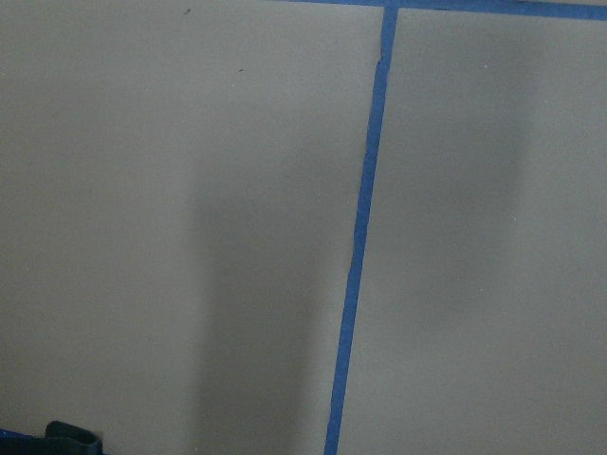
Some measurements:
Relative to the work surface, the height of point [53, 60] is 0.0 cm.
